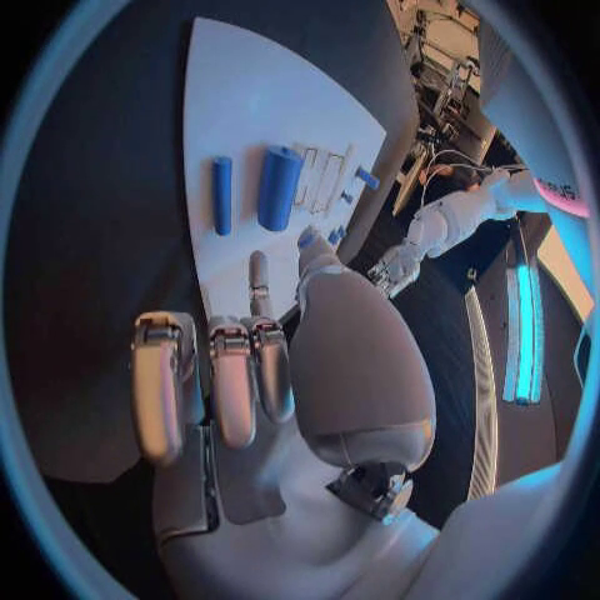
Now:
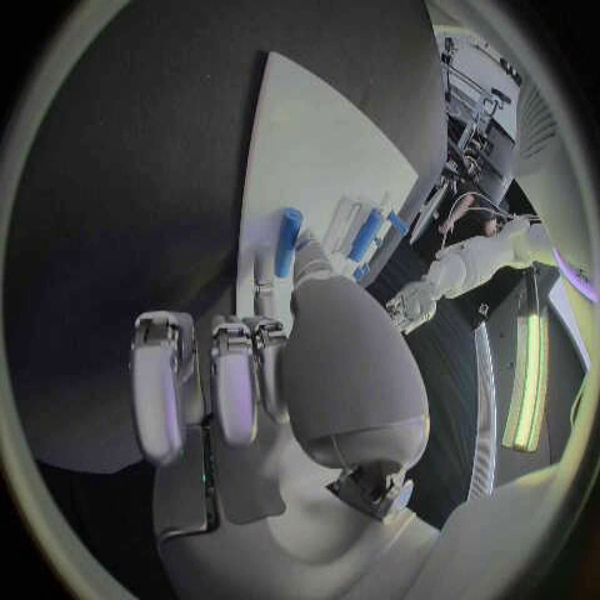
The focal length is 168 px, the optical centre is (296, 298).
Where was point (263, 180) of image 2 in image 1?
[200, 139]
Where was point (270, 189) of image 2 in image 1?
[210, 146]
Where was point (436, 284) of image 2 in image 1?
[418, 244]
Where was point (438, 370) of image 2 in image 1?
[430, 334]
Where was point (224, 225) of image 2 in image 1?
[169, 189]
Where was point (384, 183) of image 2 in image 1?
[344, 136]
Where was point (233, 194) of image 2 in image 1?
[173, 157]
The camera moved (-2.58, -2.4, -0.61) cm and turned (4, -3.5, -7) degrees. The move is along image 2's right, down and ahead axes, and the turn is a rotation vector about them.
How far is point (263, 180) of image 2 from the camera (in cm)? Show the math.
In image 1: (200, 139)
Lens distortion: too large to triangulate
Estimated depth ≈ 9.5 cm
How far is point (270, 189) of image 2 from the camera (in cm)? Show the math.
In image 1: (210, 146)
Lens distortion: too large to triangulate
Estimated depth ≈ 10.3 cm
